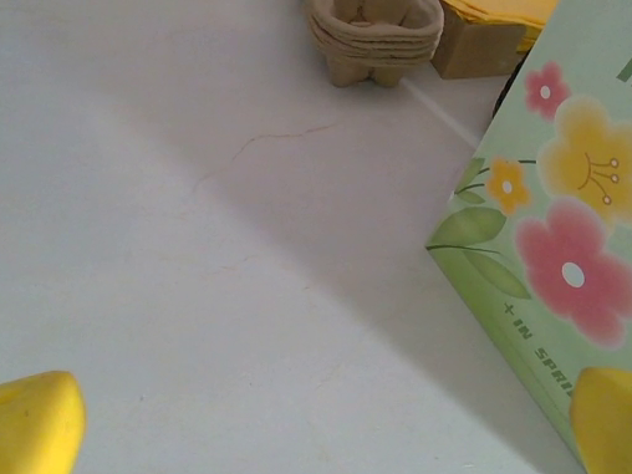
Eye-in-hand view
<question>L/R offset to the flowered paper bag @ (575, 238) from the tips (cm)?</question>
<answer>Right: 11.1 cm</answer>
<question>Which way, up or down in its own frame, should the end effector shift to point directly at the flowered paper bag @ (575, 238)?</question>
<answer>Down</answer>
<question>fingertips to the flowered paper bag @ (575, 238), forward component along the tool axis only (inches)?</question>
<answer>Roughly 4.7 in</answer>
